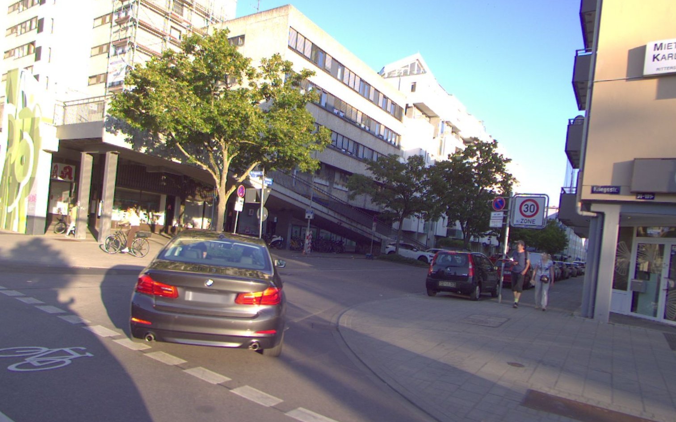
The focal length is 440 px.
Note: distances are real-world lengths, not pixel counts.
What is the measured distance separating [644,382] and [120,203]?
129 ft

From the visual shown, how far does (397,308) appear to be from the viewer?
1104 centimetres

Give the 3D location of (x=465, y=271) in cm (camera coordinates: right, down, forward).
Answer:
(401, 185, 1405)

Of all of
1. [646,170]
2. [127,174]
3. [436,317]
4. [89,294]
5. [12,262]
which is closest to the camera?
[89,294]

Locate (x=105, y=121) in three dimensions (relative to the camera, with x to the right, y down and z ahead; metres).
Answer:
(-10.14, -3.75, 19.05)

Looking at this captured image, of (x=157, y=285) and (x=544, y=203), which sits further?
(x=544, y=203)

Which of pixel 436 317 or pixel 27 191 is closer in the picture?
pixel 436 317

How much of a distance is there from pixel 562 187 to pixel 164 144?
18.1m

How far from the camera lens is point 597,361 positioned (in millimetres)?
7025

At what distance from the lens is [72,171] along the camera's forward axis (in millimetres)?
28487

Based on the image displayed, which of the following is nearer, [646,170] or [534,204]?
[646,170]

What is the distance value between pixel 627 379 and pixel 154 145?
801 inches

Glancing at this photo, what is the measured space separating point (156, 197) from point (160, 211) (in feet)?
12.5

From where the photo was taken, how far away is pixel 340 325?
8.41 m

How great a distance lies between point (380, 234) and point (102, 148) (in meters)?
27.1

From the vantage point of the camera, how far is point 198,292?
176 inches

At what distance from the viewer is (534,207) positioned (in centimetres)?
1308

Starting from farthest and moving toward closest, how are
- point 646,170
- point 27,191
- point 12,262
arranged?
point 27,191 > point 12,262 > point 646,170

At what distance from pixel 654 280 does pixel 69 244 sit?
20.8 m

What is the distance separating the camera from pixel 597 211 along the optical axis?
1138 centimetres

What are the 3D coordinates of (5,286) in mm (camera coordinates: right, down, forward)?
(-6155, 1330, 7796)

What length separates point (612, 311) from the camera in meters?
13.2

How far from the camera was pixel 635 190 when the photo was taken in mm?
10694
